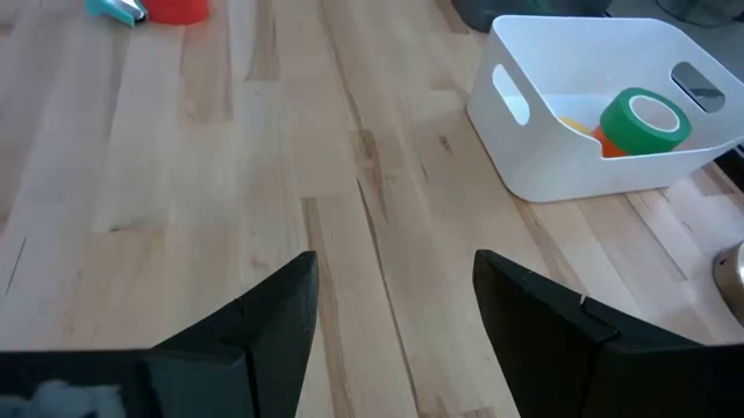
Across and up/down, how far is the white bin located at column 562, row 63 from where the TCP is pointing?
right: 0.171 meters and up: 0.060 meters
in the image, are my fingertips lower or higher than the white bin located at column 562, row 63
lower
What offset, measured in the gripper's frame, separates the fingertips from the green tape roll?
right: 0.211 meters, up: 0.015 meters and forward: 0.212 meters
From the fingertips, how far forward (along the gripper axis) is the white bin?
0.285 meters
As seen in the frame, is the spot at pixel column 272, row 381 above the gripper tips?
no
